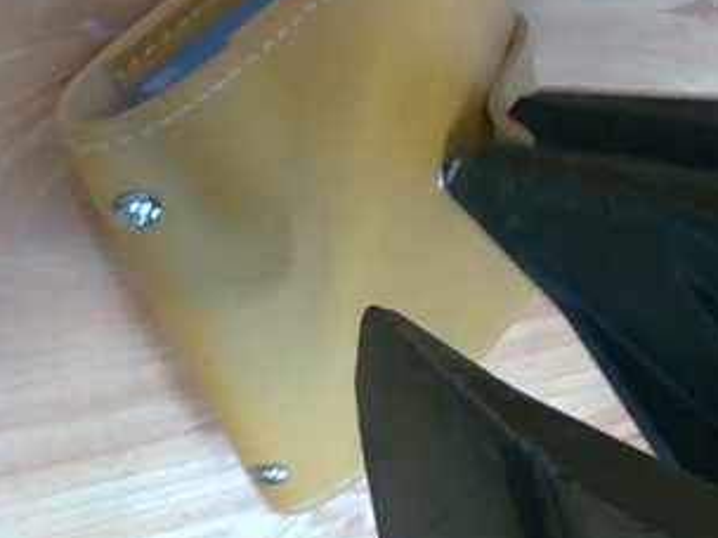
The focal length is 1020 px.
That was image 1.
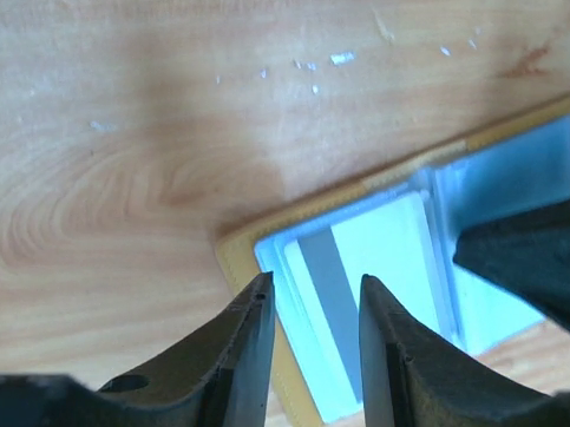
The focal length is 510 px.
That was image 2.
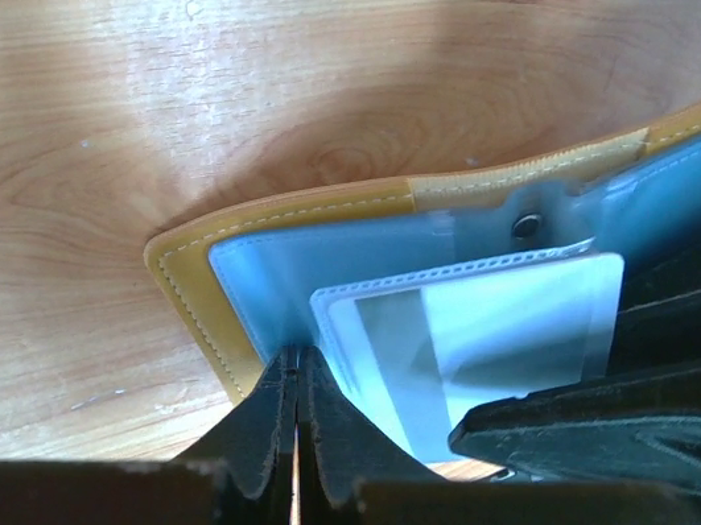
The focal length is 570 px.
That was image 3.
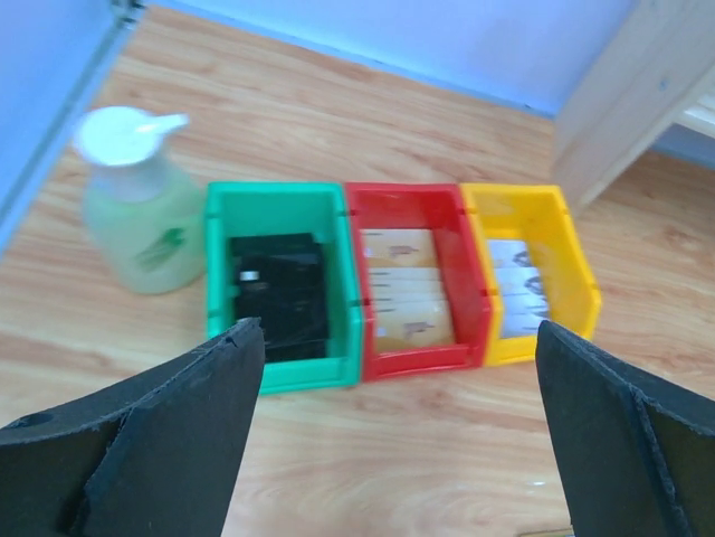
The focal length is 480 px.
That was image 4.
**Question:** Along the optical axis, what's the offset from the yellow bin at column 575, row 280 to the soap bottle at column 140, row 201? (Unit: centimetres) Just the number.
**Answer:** -12.7

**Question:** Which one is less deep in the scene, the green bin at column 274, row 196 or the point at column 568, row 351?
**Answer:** point at column 568, row 351

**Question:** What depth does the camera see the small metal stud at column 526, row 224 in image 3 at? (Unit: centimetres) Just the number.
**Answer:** 12.1

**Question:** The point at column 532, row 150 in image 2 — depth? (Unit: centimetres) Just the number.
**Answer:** 19.7

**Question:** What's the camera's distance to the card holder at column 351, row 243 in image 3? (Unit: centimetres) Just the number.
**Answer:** 12.2

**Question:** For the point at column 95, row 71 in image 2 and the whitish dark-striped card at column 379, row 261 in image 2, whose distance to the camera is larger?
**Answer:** whitish dark-striped card at column 379, row 261 in image 2

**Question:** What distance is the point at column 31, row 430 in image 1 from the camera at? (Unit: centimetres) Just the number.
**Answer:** 17.2

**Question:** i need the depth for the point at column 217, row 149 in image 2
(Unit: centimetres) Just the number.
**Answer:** 17.1

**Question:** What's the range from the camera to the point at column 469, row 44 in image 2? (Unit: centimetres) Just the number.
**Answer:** 17.7

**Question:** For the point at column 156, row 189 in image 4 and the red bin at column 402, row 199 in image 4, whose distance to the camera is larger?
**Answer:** red bin at column 402, row 199 in image 4

